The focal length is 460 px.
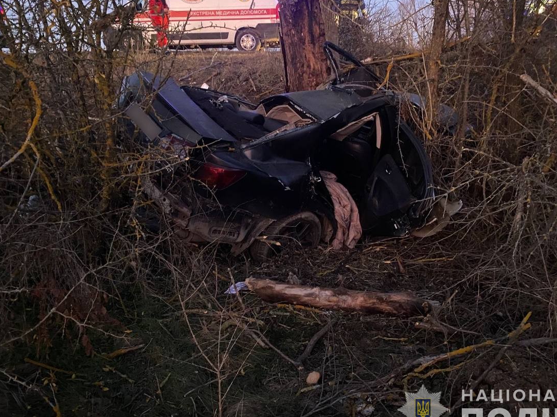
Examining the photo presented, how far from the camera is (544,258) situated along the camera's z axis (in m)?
2.69

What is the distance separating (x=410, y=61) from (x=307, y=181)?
112 inches

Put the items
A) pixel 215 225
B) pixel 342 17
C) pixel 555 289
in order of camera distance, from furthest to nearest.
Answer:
pixel 342 17, pixel 215 225, pixel 555 289

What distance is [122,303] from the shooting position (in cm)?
312

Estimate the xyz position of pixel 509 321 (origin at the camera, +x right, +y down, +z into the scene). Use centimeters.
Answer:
(149, 73, 294)

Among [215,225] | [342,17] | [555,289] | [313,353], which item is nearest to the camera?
[555,289]

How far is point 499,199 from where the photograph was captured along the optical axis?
3207 millimetres

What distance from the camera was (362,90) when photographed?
4.79 m

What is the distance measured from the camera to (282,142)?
3.56 m

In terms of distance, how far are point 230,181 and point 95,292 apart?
1.14m

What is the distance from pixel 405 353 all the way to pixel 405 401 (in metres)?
0.43

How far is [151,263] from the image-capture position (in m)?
3.60

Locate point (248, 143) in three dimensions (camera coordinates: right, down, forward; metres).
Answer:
(-0.23, -0.51, 3.55)

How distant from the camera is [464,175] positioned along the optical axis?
13.9 ft

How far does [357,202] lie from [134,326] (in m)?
2.25

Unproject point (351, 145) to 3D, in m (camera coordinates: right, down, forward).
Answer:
(0.68, -0.59, 4.25)

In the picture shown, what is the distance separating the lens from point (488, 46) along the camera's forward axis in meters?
4.35

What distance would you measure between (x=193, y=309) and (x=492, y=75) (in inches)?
138

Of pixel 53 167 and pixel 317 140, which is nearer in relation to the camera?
pixel 53 167

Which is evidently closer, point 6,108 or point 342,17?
point 6,108

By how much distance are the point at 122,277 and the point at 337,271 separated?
5.52 feet

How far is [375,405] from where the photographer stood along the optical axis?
2378mm

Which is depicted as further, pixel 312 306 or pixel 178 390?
pixel 312 306
